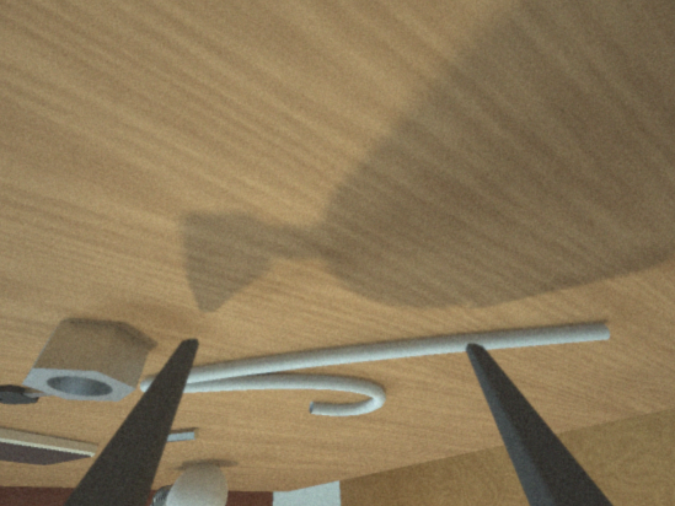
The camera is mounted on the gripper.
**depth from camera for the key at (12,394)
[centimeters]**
~14.7 cm.

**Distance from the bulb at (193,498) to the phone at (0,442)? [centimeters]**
~16.3 cm.

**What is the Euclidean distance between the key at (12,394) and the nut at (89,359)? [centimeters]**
~9.6 cm.

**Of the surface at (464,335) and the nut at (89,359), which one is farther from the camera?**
The surface at (464,335).

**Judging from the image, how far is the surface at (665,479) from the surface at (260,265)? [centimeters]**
~46.3 cm.

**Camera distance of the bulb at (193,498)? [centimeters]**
~28.6 cm.

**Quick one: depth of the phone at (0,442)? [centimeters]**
~19.3 cm.

